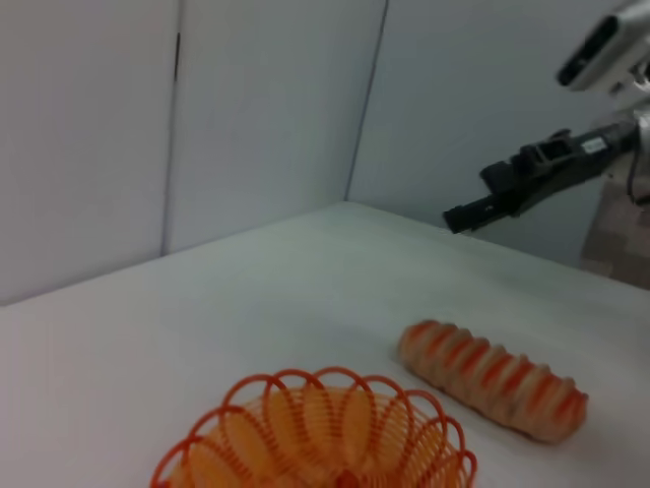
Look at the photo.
Q1. Planning a pinch grasp on the bread: how wide is it?
A1. About 0.051 m.

Q2. What length does the bread have?
A2. About 0.139 m.

Q3. How far back from the lens is the bread?
A3. About 0.439 m.

Q4. How far into the scene is the basket, counting from the camera?
A4. About 0.367 m.

